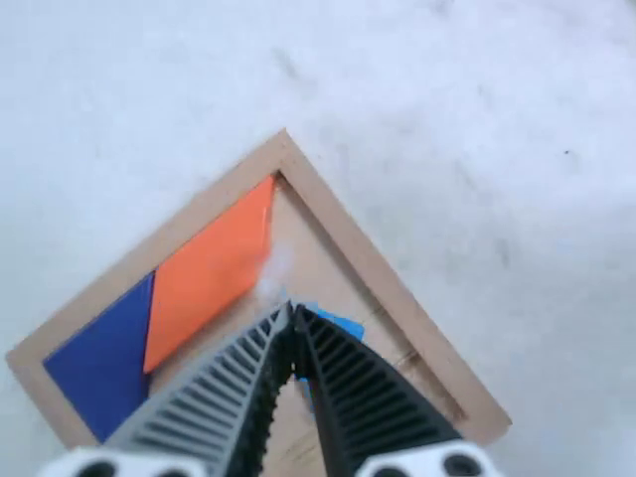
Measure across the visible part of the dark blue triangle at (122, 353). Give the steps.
Physical size ≈ 2.7 cm
Edge pixels: (94, 319), (148, 384)
Size in the image = √((148 − 94)² + (384 − 319)²) = 85 px
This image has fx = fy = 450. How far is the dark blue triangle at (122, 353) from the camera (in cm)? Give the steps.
Distance from the camera = focal length × physical size ÷ size in the image = 450 × 2.7 ÷ 85 = 14.3 cm
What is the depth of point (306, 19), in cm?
14.4
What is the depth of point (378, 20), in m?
0.142
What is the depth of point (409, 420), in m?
0.088
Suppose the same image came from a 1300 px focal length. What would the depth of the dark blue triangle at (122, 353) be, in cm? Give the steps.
Distance from the camera = focal length × physical size ÷ size in the image = 1300 × 2.7 ÷ 85 = 41.3 cm
